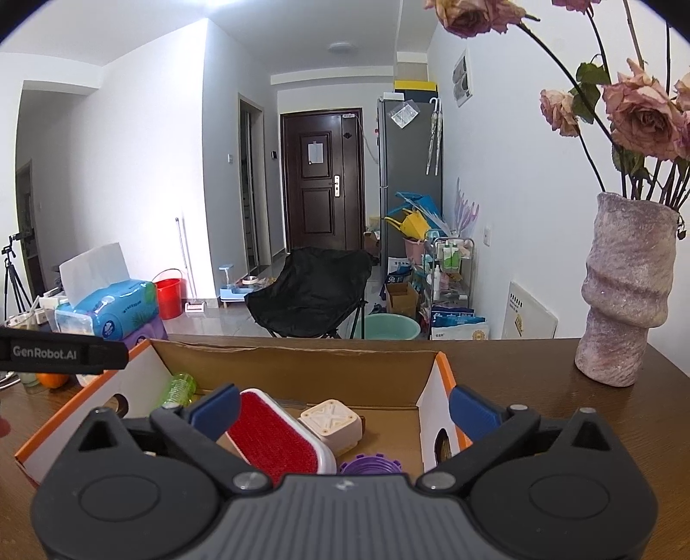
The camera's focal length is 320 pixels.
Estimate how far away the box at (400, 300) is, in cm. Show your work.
Physical size ≈ 21.4 cm
Edge pixels: (386, 301), (418, 300)
Size in the image = sqrt((418 - 386)^2 + (301 - 300)^2) = 32 px
Distance = focal length * physical size / size in the image = 320 * 21.4 / 32 = 214.0 cm
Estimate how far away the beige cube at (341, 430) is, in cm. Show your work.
Physical size ≈ 5.0 cm
Edge pixels: (316, 405), (356, 445)
Size in the image = sqrt((356 - 316)^2 + (445 - 405)^2) = 57 px
Distance = focal length * physical size / size in the image = 320 * 5.0 / 57 = 28.1 cm
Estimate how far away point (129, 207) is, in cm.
238.6
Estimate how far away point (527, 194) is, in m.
1.070
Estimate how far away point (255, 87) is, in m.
3.109
